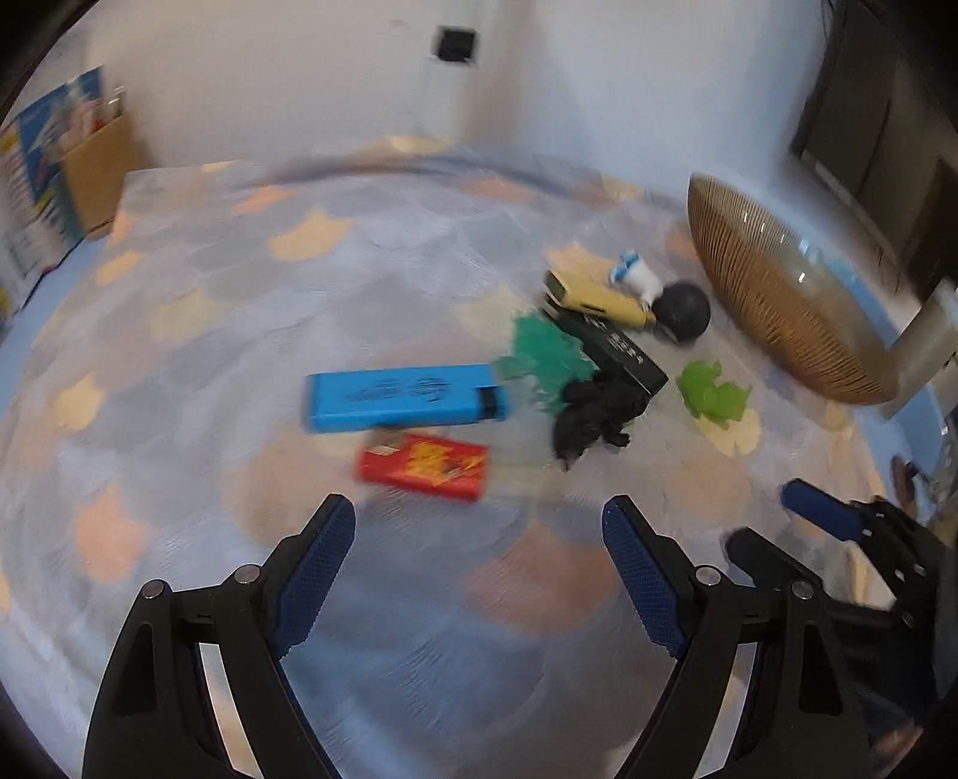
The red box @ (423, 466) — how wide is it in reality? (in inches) 0.8
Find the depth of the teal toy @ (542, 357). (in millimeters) 165
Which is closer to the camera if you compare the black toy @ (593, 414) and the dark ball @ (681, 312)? black toy
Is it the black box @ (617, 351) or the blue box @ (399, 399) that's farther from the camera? black box
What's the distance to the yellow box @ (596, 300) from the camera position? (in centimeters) 17.5
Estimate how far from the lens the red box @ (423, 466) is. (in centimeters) 12.9
